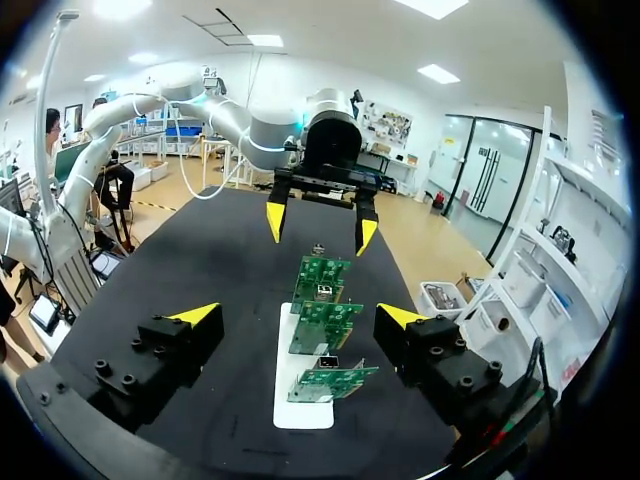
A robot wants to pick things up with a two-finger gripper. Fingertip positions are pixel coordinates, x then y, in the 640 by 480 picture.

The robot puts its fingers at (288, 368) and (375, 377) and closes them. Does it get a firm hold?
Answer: Yes

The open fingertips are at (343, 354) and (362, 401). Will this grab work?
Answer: Yes

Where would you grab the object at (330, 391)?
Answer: [[286, 374], [375, 374]]

